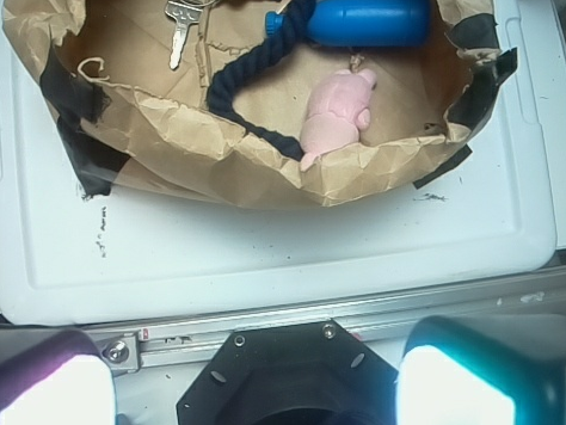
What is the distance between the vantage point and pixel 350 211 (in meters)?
0.294

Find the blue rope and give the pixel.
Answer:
[281,36]

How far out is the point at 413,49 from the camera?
29.0cm

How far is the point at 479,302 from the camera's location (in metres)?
0.298

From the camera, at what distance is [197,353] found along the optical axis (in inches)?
10.89

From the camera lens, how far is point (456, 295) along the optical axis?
0.297 metres

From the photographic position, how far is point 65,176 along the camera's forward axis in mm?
276

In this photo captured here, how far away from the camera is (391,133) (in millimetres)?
289
